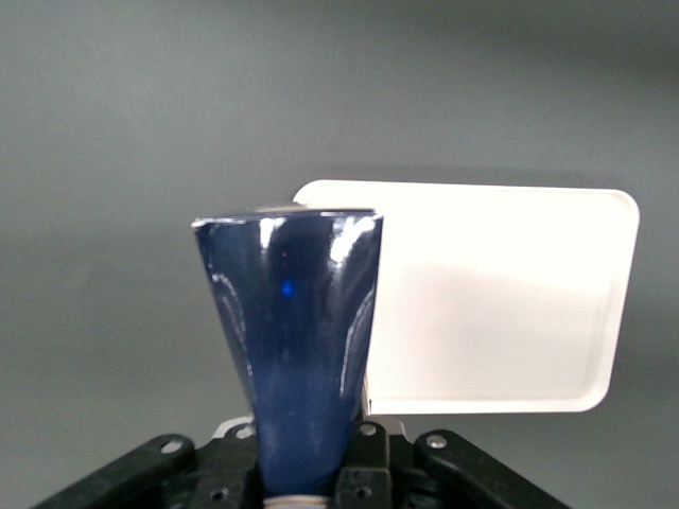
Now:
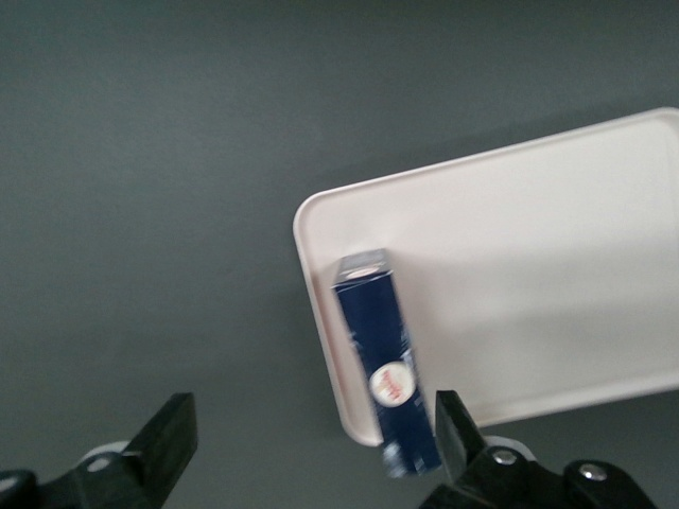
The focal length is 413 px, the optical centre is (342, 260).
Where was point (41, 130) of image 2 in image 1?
out of view
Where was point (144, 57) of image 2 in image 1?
out of view
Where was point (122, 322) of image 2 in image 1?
[29, 228]
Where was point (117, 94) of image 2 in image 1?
out of view
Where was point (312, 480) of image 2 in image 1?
hidden
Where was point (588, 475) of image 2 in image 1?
on the gripper
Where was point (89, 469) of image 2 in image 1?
on the gripper
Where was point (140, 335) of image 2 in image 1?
[46, 249]
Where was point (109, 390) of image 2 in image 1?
out of view
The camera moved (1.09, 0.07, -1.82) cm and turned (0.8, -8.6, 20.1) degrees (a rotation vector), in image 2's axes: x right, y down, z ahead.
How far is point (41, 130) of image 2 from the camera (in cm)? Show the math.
Match in image 1: out of view, so can't triangulate
Estimated depth ~ 39.2 cm
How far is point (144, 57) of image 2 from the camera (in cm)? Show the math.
Match in image 1: out of view, so can't triangulate
Estimated depth ~ 38.1 cm
